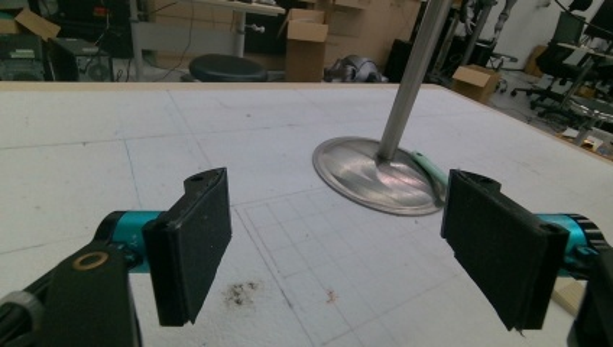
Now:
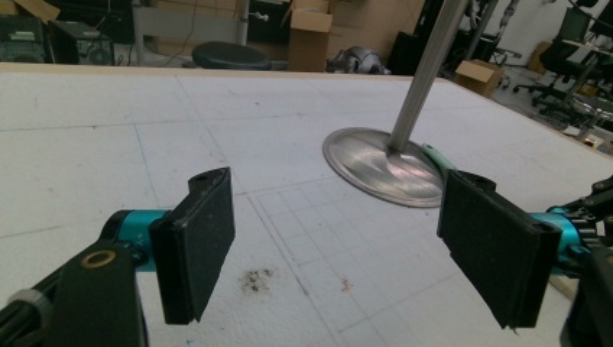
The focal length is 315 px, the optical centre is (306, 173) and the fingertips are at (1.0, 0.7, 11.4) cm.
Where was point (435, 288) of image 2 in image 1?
[422, 297]
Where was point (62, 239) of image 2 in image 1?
[47, 257]
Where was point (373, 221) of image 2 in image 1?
[361, 231]
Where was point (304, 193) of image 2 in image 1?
[292, 204]
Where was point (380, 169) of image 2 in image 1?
[370, 178]
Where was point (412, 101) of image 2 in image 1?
[400, 108]
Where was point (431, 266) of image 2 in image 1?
[419, 275]
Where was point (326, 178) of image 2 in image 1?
[314, 189]
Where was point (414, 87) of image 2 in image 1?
[400, 93]
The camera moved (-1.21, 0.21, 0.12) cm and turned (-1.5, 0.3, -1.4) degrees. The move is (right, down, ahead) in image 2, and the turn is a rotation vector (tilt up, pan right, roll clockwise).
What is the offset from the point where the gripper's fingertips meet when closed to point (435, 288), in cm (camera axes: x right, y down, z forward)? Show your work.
Match in image 1: (422, 297)
Lens distortion: small
With the camera's turn undone = (422, 297) rotated by (1.5, -0.3, 1.4) degrees = (416, 290)
Parallax in x = 416 - 435 = -19 px
Pixels from centre = 416 - 306 = 110 px
Depth = (focal length * move right - pixels from centre * move ahead) / parallax = (315 * (-1.21) - 110 * 0.12) / (-19) = (-381.15 - 13.2) / (-19) = -394.35 / (-19) = 20.8 cm
Right of the camera = (x - centre x) * depth / focal length = (435 - 306) * 20.8 / 315 = 8.5 cm
Down from the camera = (y - centre y) * depth / focal length = (288 - 173) * 20.8 / 315 = 7.6 cm
Offset = (right, down, depth) - fingertips = (8.5, 7.6, 20.8) - (1.0, 0.7, 11.4) = (7.5, 6.9, 9.4) cm
If I closed now, would that point be between the fingertips? no
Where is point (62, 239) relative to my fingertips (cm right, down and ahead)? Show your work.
Match in image 1: (47, 257)
Lens distortion: small
With the camera's turn undone = (47, 257) rotated by (1.5, -0.3, 1.4) degrees = (44, 242)
Parallax in x = 44 - 62 = -18 px
Pixels from centre = 44 - 306 = -262 px
Depth = (focal length * move right - pixels from centre * move ahead) / parallax = (315 * (-1.21) - (-262) * 0.12) / (-18) = (-381.15 - (-31.44)) / (-18) = -349.71 / (-18) = 19.4 cm
Right of the camera ≈ -15.2 cm
Down from the camera ≈ 4.1 cm
Offset = (right, down, depth) - fingertips = (-15.2, 4.1, 19.4) - (1.0, 0.7, 11.4) = (-16.2, 3.4, 8.0) cm
If I closed now, would that point be between the fingertips? no
